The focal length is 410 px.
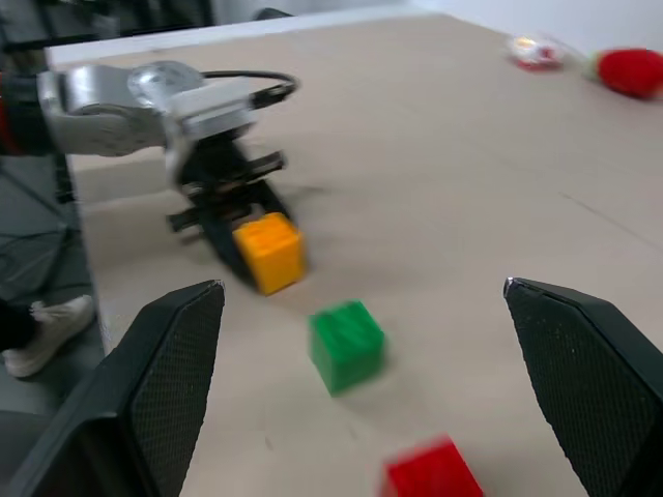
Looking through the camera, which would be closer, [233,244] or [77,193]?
[233,244]

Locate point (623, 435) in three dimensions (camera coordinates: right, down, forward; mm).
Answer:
(45, 29, 63)

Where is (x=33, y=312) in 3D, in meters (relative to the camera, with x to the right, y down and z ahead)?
(-0.764, 0.167, 1.054)

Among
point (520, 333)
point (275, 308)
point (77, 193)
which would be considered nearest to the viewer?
point (520, 333)

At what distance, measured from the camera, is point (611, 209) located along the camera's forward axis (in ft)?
1.137

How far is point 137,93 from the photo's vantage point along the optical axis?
0.283 meters

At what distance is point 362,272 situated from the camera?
0.936ft

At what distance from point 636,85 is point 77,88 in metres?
0.661

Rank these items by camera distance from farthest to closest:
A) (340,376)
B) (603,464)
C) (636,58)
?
(636,58)
(340,376)
(603,464)

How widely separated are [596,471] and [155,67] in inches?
12.72

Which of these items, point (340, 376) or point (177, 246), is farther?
point (177, 246)

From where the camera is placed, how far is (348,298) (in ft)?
0.877

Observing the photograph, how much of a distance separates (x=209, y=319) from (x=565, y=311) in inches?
2.78

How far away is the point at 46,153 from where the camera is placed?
0.292 meters

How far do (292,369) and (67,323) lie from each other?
113.2cm

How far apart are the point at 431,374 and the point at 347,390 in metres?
0.047

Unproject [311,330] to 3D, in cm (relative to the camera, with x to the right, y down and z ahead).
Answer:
(-0.9, 4.3, 21.5)

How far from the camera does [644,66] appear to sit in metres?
0.547

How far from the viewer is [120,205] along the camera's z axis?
1.132ft

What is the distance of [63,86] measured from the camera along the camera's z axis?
0.906ft

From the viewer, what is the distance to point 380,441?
0.643ft

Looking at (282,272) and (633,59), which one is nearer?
(282,272)
